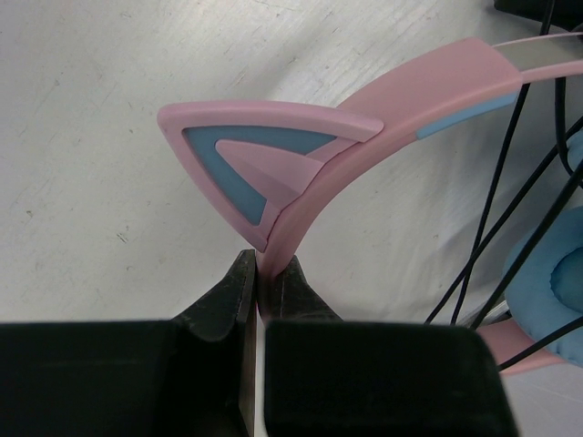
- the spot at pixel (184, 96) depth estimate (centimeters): 16.2
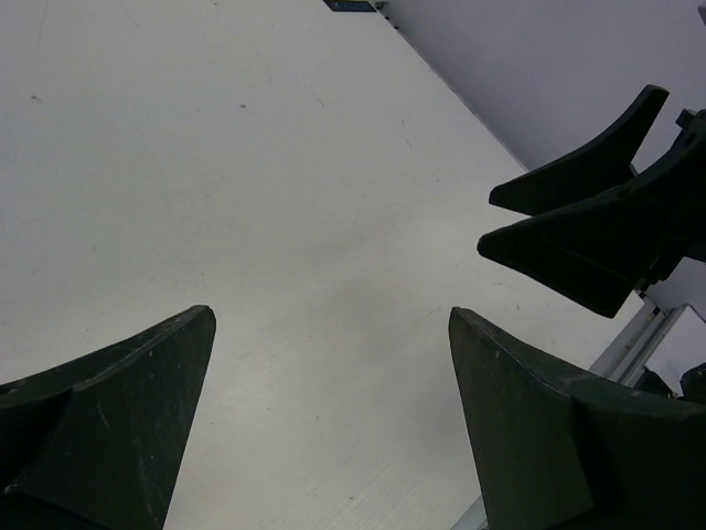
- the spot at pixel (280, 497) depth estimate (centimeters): 31.6
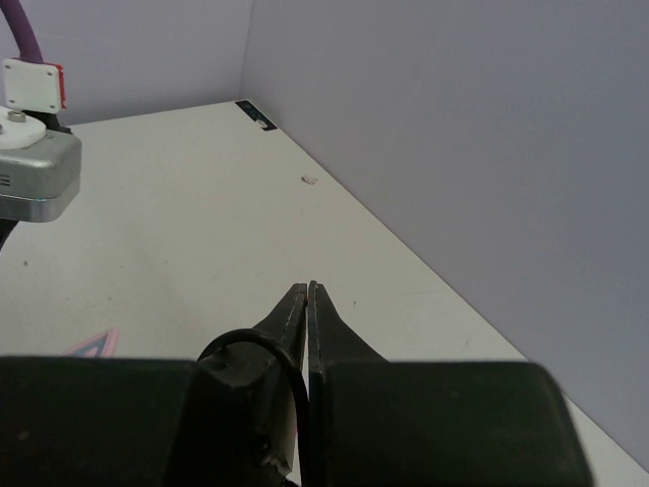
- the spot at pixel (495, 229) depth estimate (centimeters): 56.5
